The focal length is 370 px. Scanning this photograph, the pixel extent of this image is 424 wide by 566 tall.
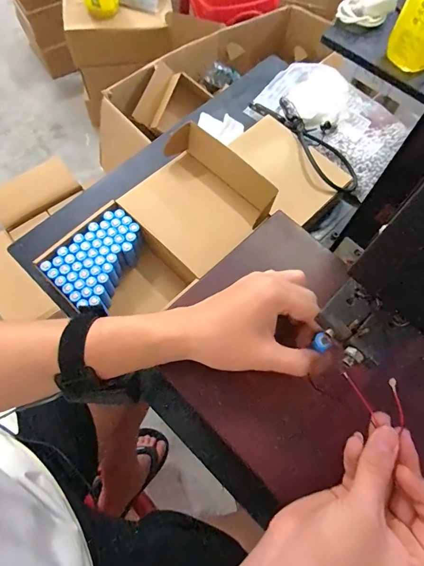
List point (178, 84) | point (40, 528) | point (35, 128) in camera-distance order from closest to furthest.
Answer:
point (40, 528), point (178, 84), point (35, 128)

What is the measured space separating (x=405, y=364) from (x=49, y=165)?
4.193 ft

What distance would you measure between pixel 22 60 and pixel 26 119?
0.417 meters

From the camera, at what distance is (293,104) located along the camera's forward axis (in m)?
0.614

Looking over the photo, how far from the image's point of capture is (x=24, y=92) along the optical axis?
5.111ft

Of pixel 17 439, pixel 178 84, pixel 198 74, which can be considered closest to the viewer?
pixel 17 439

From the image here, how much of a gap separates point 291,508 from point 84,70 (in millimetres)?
1515

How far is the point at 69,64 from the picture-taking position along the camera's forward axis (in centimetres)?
161.5

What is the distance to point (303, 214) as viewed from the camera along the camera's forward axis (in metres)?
0.504

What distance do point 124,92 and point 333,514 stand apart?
1107 millimetres

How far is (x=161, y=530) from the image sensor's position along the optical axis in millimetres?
534

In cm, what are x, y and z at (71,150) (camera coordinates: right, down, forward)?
(-55.1, -51.9, 146.6)

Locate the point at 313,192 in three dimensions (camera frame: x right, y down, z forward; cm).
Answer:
(14.3, -12.8, 52.6)

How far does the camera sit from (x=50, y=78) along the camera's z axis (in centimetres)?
167.4

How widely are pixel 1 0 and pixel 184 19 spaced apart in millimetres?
1195

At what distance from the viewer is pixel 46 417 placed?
52.5 cm

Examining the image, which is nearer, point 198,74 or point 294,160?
point 294,160

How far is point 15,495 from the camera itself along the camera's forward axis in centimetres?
42.0

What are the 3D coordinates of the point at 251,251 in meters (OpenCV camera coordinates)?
(0.042, -0.034, 0.404)

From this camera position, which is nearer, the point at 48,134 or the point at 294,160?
the point at 294,160

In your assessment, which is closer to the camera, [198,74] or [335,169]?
[335,169]

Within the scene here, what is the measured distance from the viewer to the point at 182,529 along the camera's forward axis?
0.533 m

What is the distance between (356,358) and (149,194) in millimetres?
375
